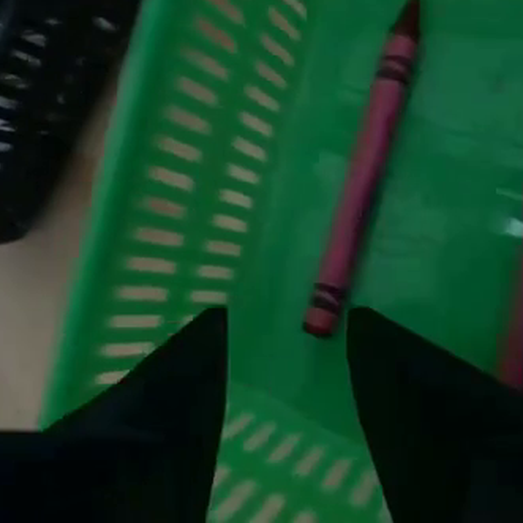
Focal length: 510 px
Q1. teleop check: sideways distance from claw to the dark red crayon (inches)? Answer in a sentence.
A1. It comes to 0.8 in right.

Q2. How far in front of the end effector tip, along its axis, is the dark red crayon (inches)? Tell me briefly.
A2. About 1.4 in along the axis.

